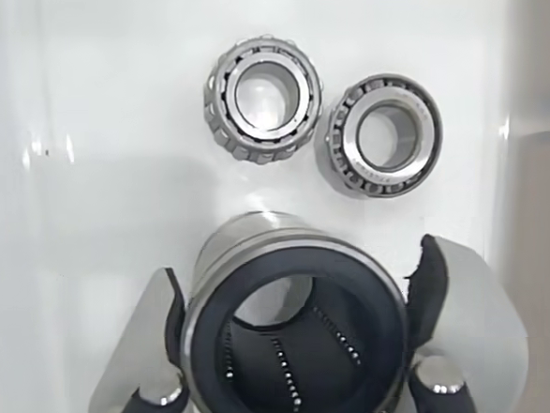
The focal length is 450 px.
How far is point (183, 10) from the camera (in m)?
0.14
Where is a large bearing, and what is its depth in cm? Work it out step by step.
Location: (260, 90)
Opposite edges: (204, 99), (320, 99)
Apparent size = 320 - 204 = 116 px
Real size ≈ 3.6 cm
Distance = focal length * real size / apparent size = 450 * 3.6 / 116 = 14.0 cm
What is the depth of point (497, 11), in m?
0.15
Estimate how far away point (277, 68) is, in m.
0.14
